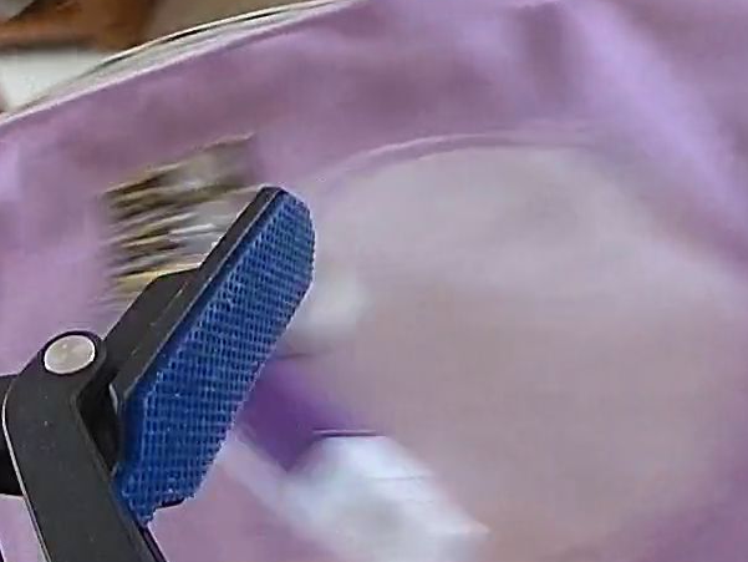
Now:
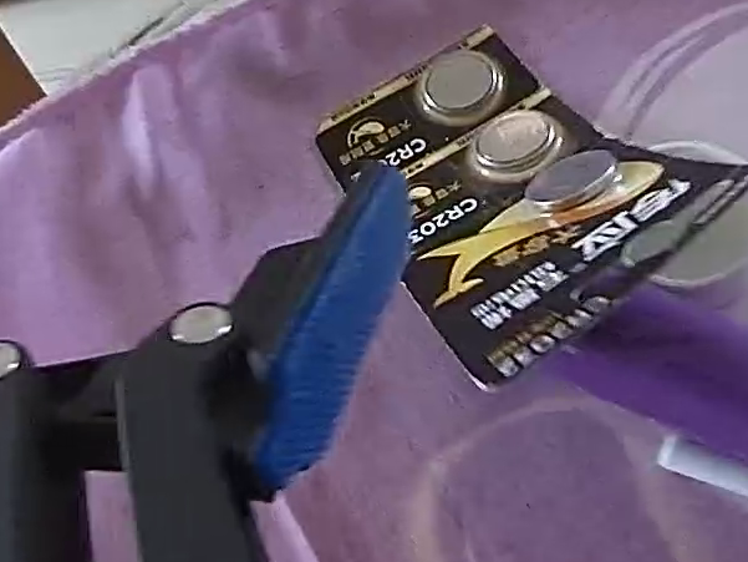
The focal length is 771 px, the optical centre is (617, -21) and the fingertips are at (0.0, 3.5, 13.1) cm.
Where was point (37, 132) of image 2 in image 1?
out of view
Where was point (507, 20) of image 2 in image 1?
[252, 133]
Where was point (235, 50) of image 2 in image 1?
[74, 130]
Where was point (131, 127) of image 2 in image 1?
out of view
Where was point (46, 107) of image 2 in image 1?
out of view
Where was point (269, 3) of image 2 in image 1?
[104, 96]
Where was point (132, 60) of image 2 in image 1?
[9, 124]
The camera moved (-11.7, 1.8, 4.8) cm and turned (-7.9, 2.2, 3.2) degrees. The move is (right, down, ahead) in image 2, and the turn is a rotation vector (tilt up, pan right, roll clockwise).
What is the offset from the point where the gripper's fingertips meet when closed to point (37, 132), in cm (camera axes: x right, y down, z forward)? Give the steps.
Match in image 1: out of view, so can't triangulate
Estimated depth ~ 17.5 cm
Right of the camera ~ -17.0 cm
Down from the camera ~ 4.5 cm
From the fingertips = (right, down, depth) - fingertips = (-17.0, 4.5, 17.5) - (0.0, 3.5, 13.1) = (-17.0, 1.0, 4.4) cm
Between the fingers? no
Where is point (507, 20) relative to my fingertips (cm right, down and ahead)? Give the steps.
Match in image 1: (252, 133)
Lens distortion: too large to triangulate
Estimated depth ~ 21.8 cm
Right of the camera = (x - centre x) * depth / focal length = (507 - 617) * 21.8 / 771 = -3.1 cm
Down from the camera = (y - centre y) * depth / focal length = (20 - (-21)) * 21.8 / 771 = 1.2 cm
From the fingertips = (right, down, depth) - fingertips = (-3.1, 1.2, 21.8) - (0.0, 3.5, 13.1) = (-3.1, -2.3, 8.7) cm
Between the fingers? no
